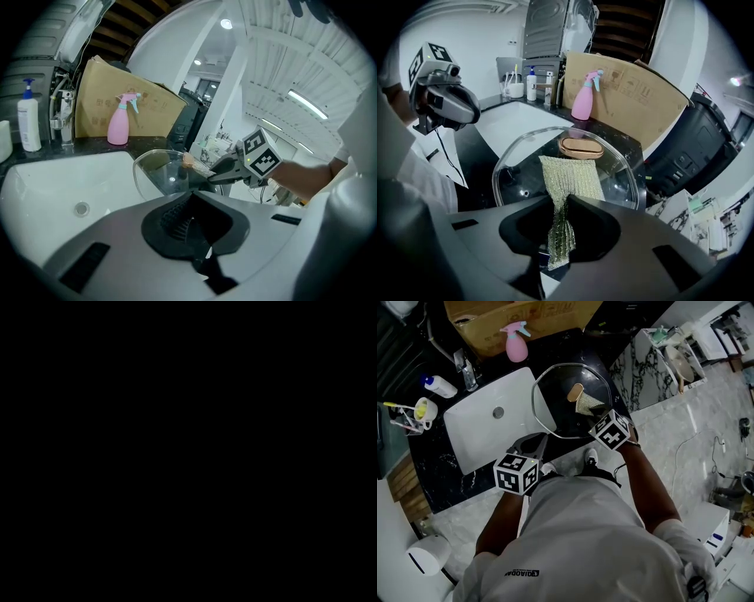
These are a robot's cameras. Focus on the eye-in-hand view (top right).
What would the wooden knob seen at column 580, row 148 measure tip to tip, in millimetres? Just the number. 73
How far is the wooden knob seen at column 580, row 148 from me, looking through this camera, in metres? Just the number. 0.134
